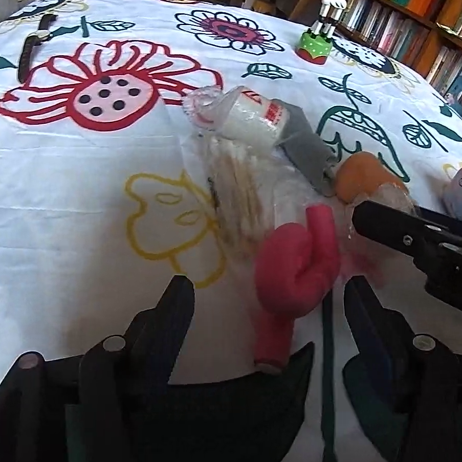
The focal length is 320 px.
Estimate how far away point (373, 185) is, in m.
0.20
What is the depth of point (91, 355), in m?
0.06
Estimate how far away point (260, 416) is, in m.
0.11
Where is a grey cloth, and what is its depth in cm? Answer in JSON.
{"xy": [304, 149], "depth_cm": 21.8}
